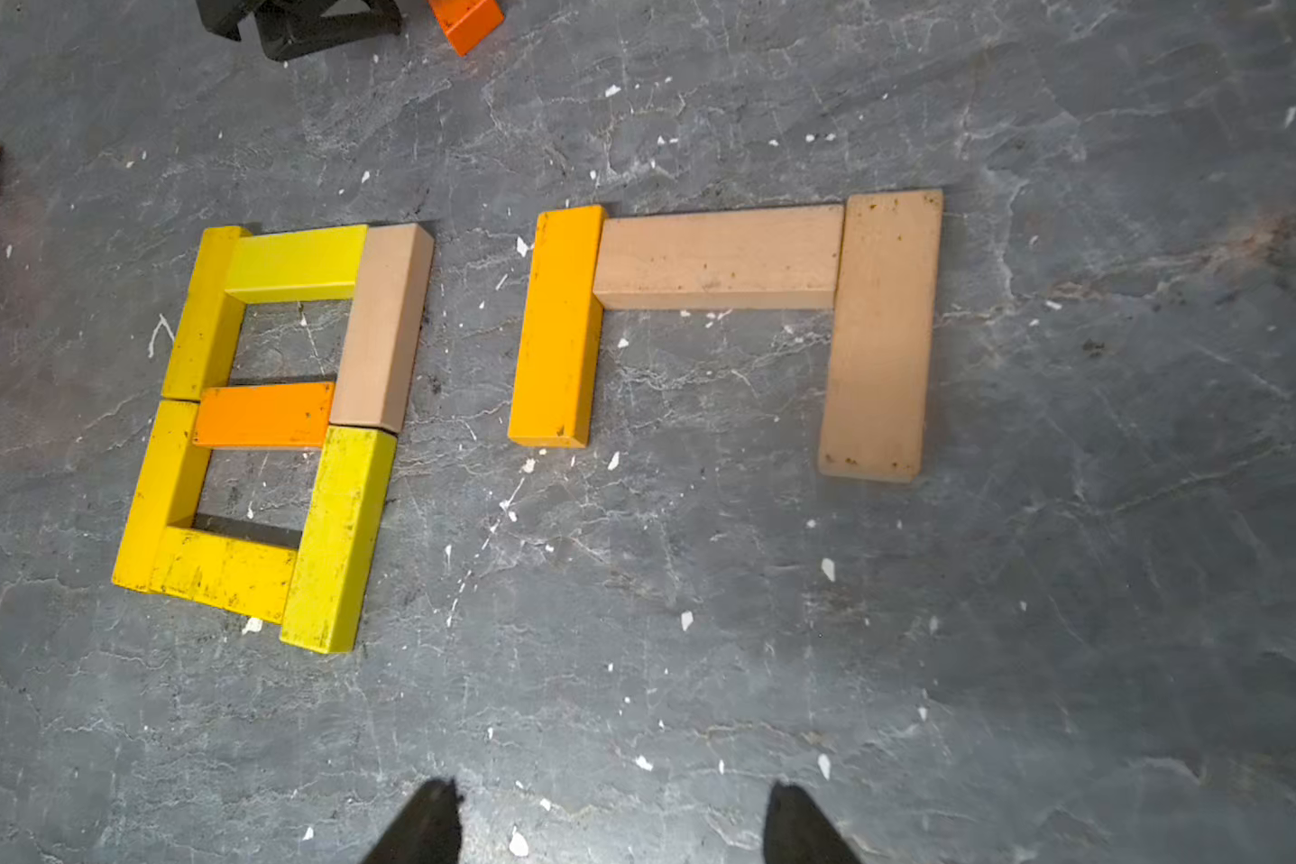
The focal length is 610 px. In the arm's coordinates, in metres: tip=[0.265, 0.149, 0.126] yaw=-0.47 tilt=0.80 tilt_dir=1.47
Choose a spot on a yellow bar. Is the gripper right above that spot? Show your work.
Yellow bar: at (298, 267)
Where the gripper would land: (746, 723)
Error right in the picture ≈ -0.207 m
Error up in the picture ≈ 0.192 m
Picture right, in the arm's axes = (cos(yaw), sin(yaw)) = (cos(-0.47), sin(-0.47)) = (0.892, -0.453)
Picture up, in the arm's axes = (-sin(yaw), cos(yaw)) = (0.453, 0.892)
Move = error right × picture right + error up × picture up = -0.207 × (0.892, -0.453) + 0.192 × (0.453, 0.892) = (-0.098, 0.265) m
Goal = tip + move = (0.265, 0.149) + (-0.098, 0.265) = (0.167, 0.414) m
Distance to move = √((-0.098)² + 0.265²) = 0.283 m
Lined up (within 0.02 m)? 0.283 ≥ 0.02, so no
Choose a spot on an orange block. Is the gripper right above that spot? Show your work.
Orange block: at (250, 417)
Where the gripper would land: (746, 723)
Error right in the picture ≈ -0.229 m
Error up in the picture ≈ 0.122 m
Picture right, in the arm's axes = (cos(yaw), sin(yaw)) = (cos(-0.47), sin(-0.47)) = (0.892, -0.453)
Picture up, in the arm's axes = (-sin(yaw), cos(yaw)) = (0.453, 0.892)
Move = error right × picture right + error up × picture up = -0.229 × (0.892, -0.453) + 0.122 × (0.453, 0.892) = (-0.149, 0.213) m
Goal = tip + move = (0.265, 0.149) + (-0.149, 0.213) = (0.116, 0.362) m
Distance to move = √((-0.149)² + 0.213²) = 0.260 m
Lined up (within 0.02 m)? 0.260 ≥ 0.02, so no
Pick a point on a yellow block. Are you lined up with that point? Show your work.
Yellow block: at (563, 312)
Where the gripper would land: (746, 723)
Error right in the picture ≈ -0.062 m
Error up in the picture ≈ 0.142 m
Picture right, in the arm's axes = (cos(yaw), sin(yaw)) = (cos(-0.47), sin(-0.47)) = (0.892, -0.453)
Picture up, in the arm's axes = (-sin(yaw), cos(yaw)) = (0.453, 0.892)
Move = error right × picture right + error up × picture up = -0.062 × (0.892, -0.453) + 0.142 × (0.453, 0.892) = (0.009, 0.155) m
Goal = tip + move = (0.265, 0.149) + (0.009, 0.155) = (0.274, 0.304) m
Distance to move = √(0.009² + 0.155²) = 0.155 m
Lined up (within 0.02 m)? 0.155 ≥ 0.02, so no
